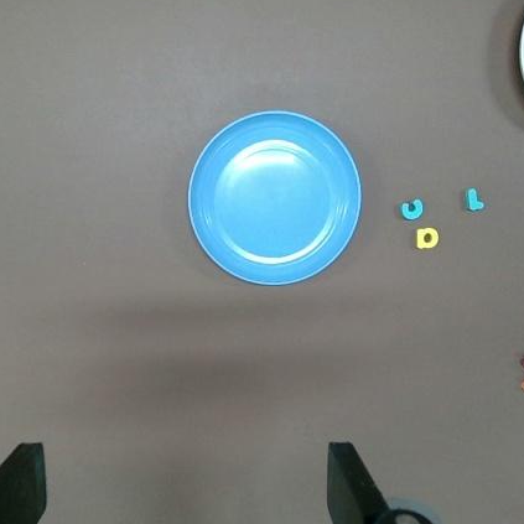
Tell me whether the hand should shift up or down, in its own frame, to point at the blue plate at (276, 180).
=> Up
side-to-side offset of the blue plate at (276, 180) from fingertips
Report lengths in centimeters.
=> Right 7.8 cm
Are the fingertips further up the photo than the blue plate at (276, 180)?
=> No
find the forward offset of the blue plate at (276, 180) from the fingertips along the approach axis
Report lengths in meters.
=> About 0.413 m
